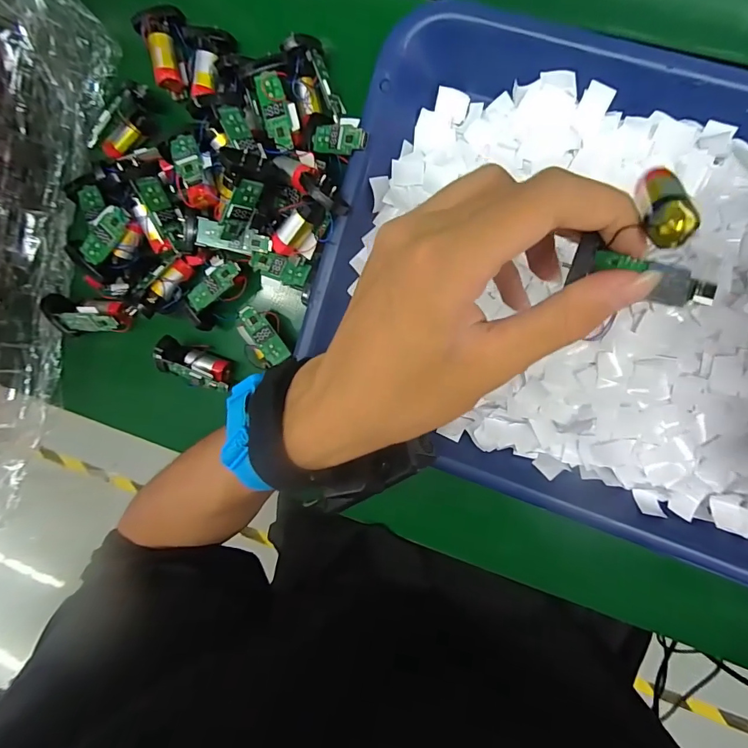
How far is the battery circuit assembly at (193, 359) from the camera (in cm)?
30.0
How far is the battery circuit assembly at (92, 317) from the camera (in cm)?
30.6
